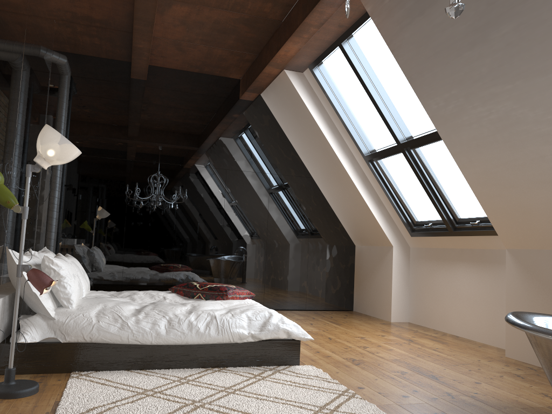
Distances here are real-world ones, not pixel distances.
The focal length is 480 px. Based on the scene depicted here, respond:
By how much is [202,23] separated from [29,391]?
4.11 m

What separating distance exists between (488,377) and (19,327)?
11.8ft

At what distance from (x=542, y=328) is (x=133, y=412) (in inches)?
82.8

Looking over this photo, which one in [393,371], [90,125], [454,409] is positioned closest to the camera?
[454,409]

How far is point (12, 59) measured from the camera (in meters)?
3.73

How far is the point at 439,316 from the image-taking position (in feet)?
19.1

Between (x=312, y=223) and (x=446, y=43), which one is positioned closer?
(x=446, y=43)

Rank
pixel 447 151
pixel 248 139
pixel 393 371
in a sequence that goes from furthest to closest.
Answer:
pixel 248 139, pixel 447 151, pixel 393 371

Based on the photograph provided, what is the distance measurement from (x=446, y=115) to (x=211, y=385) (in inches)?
116

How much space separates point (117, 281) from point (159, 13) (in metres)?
3.41

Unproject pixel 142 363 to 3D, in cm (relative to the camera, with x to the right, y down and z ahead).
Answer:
(-93, 109, 335)

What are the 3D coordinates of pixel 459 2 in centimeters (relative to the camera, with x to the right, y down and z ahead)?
(67, -75, 176)

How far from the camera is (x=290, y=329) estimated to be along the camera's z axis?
3.62m

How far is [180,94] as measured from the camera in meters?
6.79

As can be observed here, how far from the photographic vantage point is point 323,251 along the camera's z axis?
7.29 metres

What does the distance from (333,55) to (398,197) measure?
1962mm

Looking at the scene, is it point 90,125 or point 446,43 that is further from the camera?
point 90,125

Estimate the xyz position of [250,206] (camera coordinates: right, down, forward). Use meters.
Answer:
(-0.37, 0.00, 6.99)

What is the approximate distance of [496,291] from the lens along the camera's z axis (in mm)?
4954

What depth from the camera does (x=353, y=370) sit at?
12.0 feet

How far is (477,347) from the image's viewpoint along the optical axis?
4.83 meters

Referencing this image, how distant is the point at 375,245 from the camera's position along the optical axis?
22.5 ft

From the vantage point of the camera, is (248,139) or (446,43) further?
(248,139)
